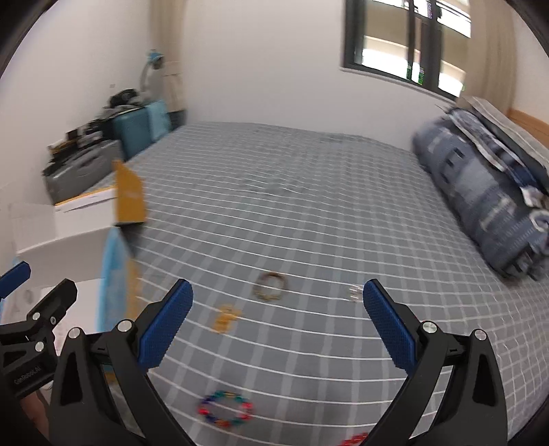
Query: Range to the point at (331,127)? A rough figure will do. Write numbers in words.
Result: One hundred five centimetres
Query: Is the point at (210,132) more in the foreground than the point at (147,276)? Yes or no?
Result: No
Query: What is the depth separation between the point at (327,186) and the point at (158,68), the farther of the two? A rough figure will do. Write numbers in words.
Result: Seventeen centimetres
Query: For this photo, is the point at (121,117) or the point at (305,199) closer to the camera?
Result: The point at (305,199)
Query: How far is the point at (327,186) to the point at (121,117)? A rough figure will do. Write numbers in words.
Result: One hundred eight centimetres
